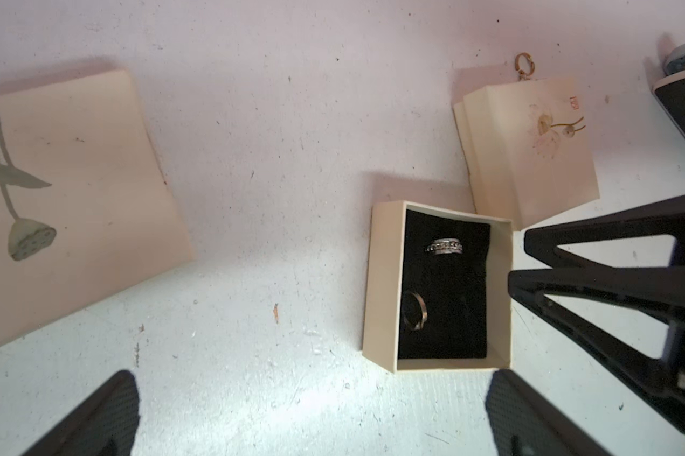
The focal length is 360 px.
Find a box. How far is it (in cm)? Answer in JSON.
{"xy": [523, 133], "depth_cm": 23.0}
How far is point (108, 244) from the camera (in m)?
0.15
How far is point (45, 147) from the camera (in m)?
0.14
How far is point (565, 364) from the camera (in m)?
0.28
